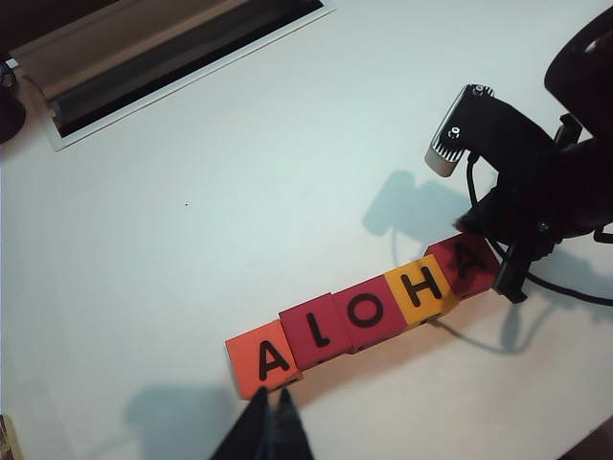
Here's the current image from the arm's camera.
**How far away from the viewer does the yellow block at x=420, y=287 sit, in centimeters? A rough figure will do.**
38cm.

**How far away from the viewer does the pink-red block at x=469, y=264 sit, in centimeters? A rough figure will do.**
39cm.

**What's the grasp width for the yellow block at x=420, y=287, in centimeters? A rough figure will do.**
5cm.

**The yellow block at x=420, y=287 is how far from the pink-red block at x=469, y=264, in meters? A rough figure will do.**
0.05m.

